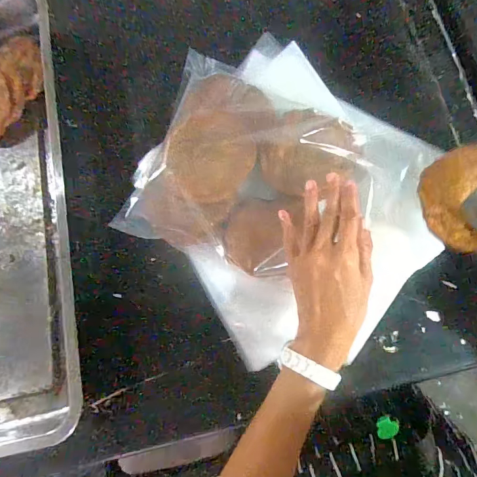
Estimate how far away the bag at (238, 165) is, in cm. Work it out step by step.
Edges: (181, 95), (366, 180)
Real size ≈ 23.1 cm
Size in pixels = √((366 - 181)² + (180 - 95)²) = 204 px
Focal length ≈ 370 px
Depth = focal length · real size / size in pixels = 370 · 23.1 / 204 = 41.9 cm
